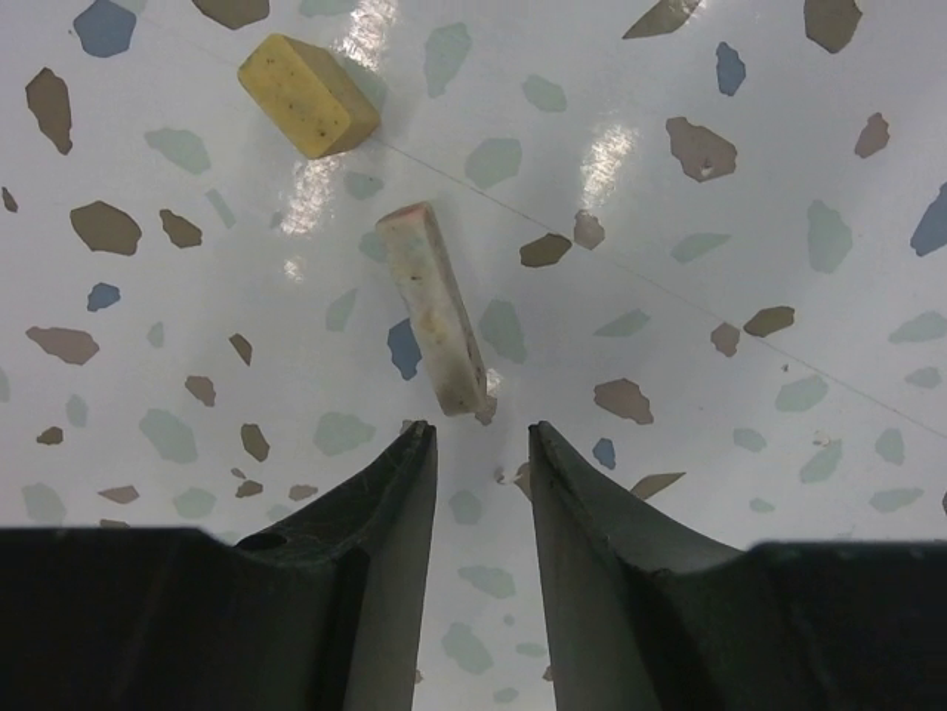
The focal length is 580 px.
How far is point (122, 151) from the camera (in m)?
0.15
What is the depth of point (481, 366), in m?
0.17
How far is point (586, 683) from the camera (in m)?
0.07
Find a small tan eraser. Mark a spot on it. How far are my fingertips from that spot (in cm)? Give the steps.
Where the fingertips would meet: pixel (479, 434), depth ≈ 14.9 cm
Small tan eraser: pixel (419, 262), depth ≈ 13.9 cm
Ahead = object depth − fingertip depth = 13.9 − 14.9 = -1.0 cm
Right of the fingertips ≈ -1.4 cm
Down from the fingertips ≈ -4.2 cm
Straight-line distance = √(ahead² + right² + down²) = √((-1.0)² + (-1.4)² + (-4.2)²) = 4.5 cm
